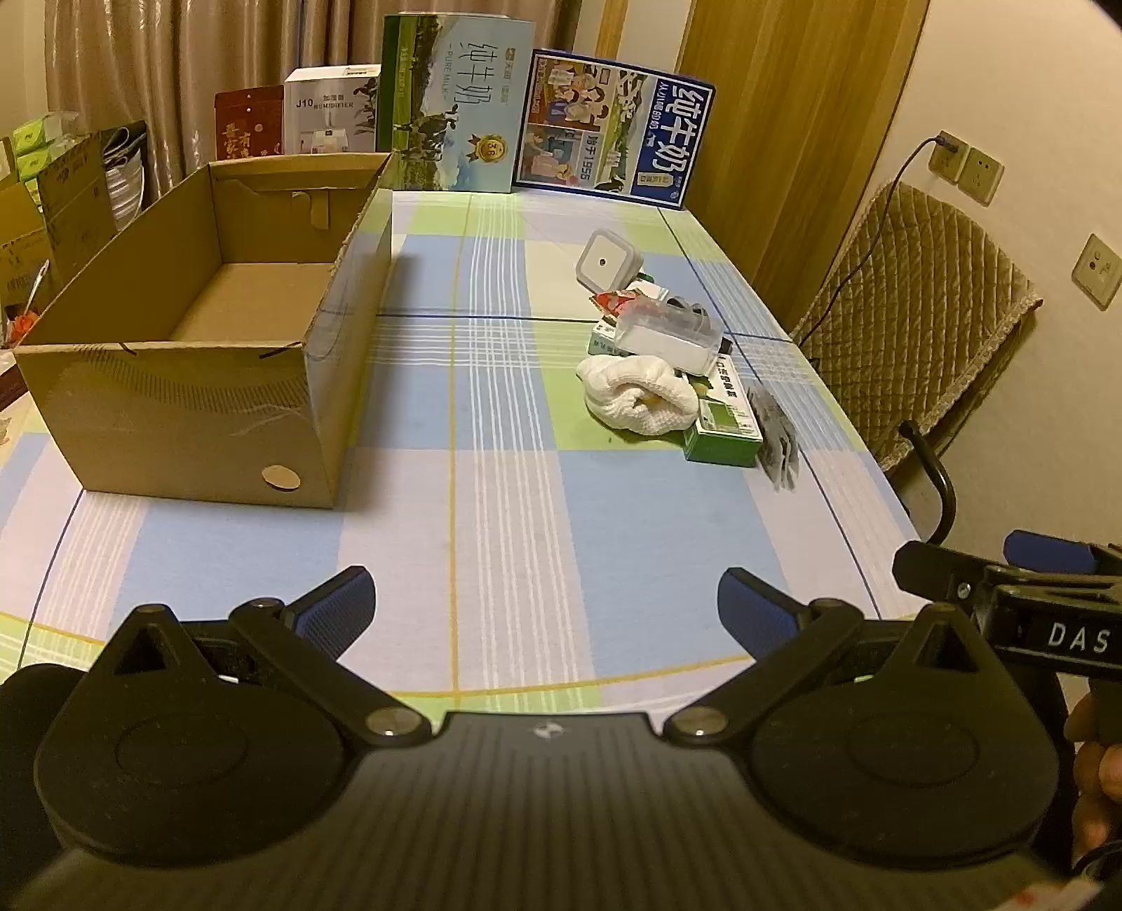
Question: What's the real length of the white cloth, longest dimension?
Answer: 86 mm.

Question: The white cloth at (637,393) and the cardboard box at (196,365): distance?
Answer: 300 mm.

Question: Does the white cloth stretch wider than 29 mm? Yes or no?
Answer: Yes.

